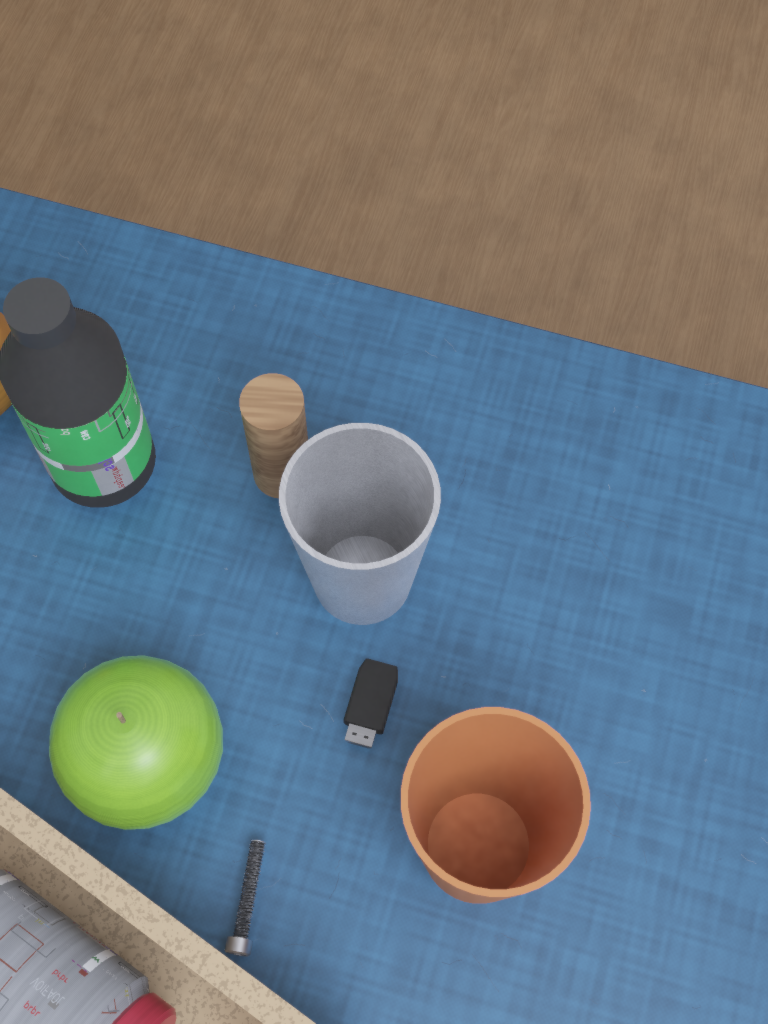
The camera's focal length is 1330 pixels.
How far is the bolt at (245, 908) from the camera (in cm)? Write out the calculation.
Actual size ≈ 5.3 cm
Endpoints: (237, 954), (257, 840)
Apparent size = √((257 - 237)² + (954 - 840)²) = 116 px
Depth = focal length · actual size / apparent size = 1330 · 5.3 / 116 = 60.8 cm
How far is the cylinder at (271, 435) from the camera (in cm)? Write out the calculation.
Actual size ≈ 3.1 cm
Endpoints: (246, 440), (306, 429)
Apparent size = √((306 - 246)² + (440 - 429)²) = 61 px
Depth = focal length · actual size / apparent size = 1330 · 3.1 / 61 = 67.6 cm
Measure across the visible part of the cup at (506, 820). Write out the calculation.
Actual size ≈ 7.8 cm
Endpoints: (448, 719), (543, 885)
Apparent size = √((543 - 448)² + (885 - 719)²) = 191 px
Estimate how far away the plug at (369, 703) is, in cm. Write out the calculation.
Actual size ≈ 4.4 cm
Endpoints: (357, 745), (382, 662)
Apparent size = √((382 - 357)² + (745 - 662)²) = 87 px
Depth = focal length · actual size / apparent size = 1330 · 4.4 / 87 = 67.3 cm
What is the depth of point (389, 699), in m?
0.674
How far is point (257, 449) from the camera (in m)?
0.681
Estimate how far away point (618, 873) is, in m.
0.648
